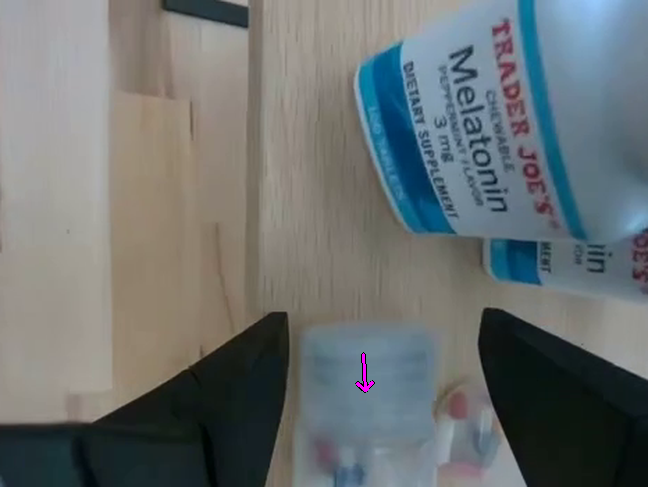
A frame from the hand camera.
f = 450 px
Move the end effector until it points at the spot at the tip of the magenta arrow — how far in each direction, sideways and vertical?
Left by 0.2 inches / down by 0.8 inches
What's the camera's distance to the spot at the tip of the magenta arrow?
About 4.8 inches
